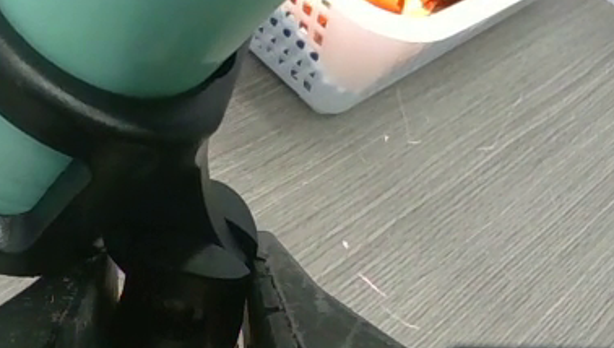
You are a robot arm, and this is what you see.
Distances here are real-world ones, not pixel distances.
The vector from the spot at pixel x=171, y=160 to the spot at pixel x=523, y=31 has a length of 49cm.
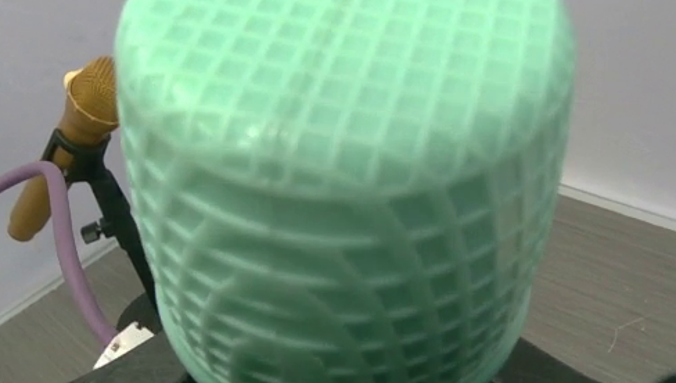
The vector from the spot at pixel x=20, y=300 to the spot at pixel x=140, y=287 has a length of 15cm.
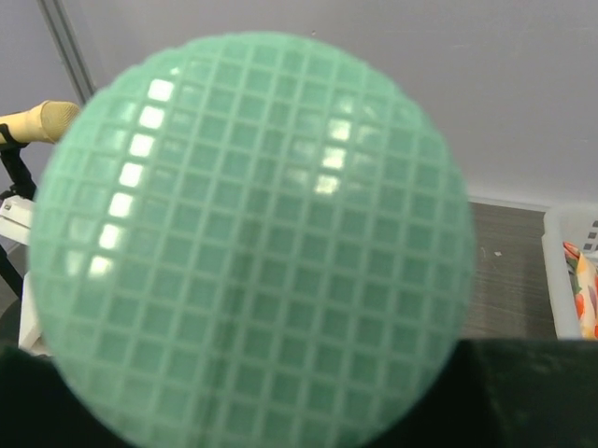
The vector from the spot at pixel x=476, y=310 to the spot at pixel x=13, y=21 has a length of 82cm.
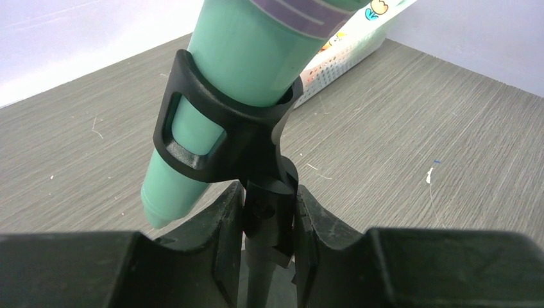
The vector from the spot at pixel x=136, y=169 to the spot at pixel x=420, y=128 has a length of 40cm.
